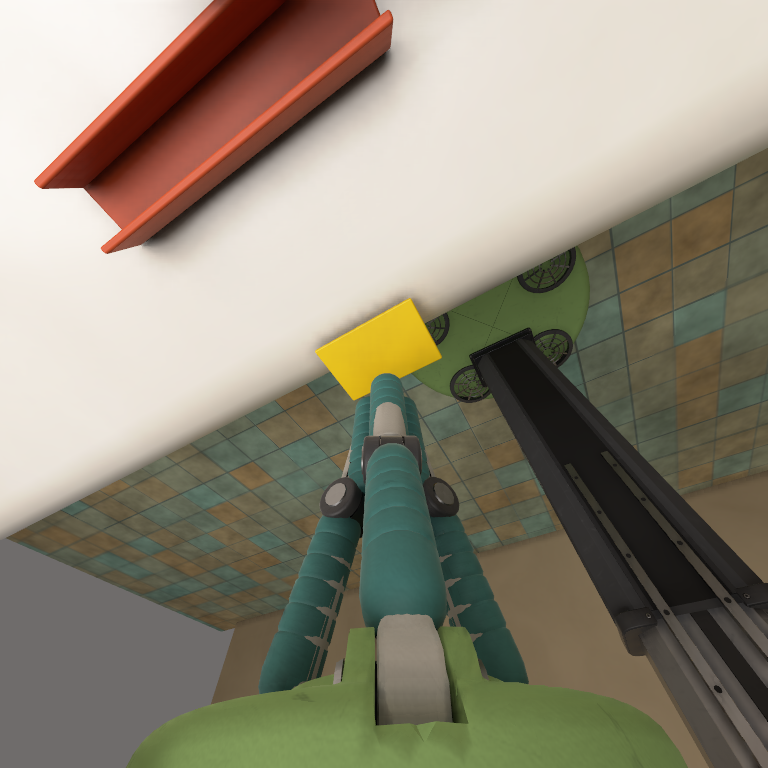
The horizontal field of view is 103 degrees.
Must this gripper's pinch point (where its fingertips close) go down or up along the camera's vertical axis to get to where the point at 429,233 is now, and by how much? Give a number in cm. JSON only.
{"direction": "up", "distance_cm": 8.1}

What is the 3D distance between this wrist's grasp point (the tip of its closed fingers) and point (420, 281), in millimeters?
71

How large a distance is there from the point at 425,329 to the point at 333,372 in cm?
5.8

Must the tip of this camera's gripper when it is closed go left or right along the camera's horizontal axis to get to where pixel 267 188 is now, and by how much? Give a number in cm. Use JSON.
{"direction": "left", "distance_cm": 5.0}

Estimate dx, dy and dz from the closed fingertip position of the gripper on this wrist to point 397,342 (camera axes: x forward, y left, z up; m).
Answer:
(0.036, -0.006, 0.035)

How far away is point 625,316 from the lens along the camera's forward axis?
3.501 feet

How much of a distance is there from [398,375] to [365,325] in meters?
0.036

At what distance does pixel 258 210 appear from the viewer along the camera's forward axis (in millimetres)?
133

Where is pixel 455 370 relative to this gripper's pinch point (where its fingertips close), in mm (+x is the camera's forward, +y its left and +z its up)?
(765, -208, 52)

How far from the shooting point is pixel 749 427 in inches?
53.99

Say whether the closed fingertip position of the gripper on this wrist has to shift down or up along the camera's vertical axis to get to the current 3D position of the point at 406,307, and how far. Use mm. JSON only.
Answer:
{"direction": "up", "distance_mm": 52}

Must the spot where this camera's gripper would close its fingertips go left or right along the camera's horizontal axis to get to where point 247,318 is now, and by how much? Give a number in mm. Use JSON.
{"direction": "left", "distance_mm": 73}

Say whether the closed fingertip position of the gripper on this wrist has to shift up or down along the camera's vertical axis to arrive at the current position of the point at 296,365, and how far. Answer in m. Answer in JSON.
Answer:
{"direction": "up", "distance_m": 0.024}

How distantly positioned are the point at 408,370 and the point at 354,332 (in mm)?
38

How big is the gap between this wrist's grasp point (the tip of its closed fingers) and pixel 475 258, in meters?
0.088

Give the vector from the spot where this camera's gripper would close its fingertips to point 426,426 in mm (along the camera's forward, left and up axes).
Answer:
(1202, -184, -172)

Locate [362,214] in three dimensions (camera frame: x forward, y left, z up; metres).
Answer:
(0.134, 0.009, 0.074)

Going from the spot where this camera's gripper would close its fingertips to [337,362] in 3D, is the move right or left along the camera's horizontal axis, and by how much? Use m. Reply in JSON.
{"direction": "left", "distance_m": 0.028}

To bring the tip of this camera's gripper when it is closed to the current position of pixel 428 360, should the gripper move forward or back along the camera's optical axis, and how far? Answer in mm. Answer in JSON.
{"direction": "forward", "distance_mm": 43}

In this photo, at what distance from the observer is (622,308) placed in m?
1.051
